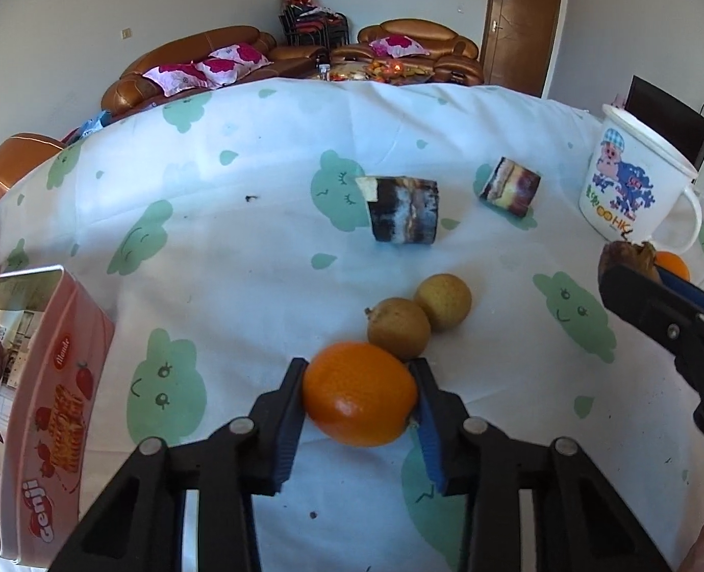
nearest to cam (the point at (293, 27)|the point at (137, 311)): The point at (137, 311)
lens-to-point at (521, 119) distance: 8.6in
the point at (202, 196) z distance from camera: 7.9in
